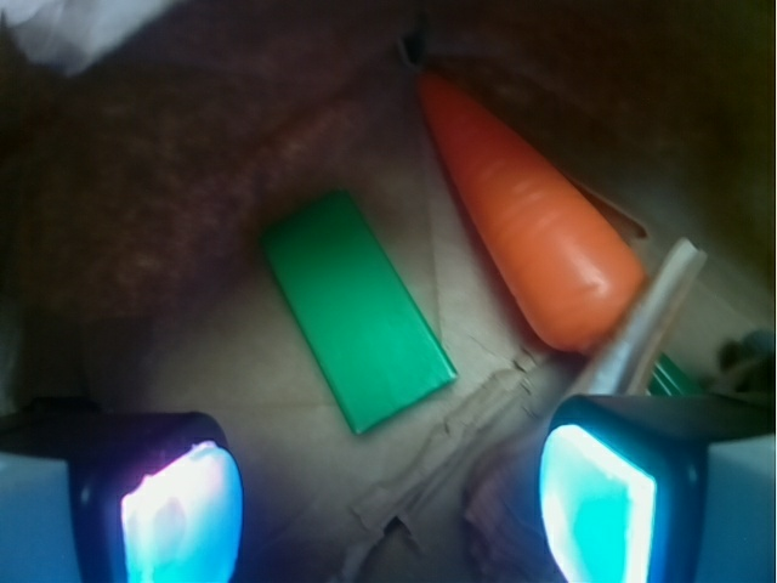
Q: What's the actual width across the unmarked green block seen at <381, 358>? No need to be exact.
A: About 3cm.
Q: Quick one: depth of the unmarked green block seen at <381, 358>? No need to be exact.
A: Roughly 10cm from the viewpoint.
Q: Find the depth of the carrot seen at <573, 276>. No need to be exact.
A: Around 9cm.
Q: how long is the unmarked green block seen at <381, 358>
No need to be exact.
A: I'd guess 6cm.
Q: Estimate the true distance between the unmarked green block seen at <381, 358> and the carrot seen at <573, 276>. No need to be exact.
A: Roughly 5cm in a straight line.
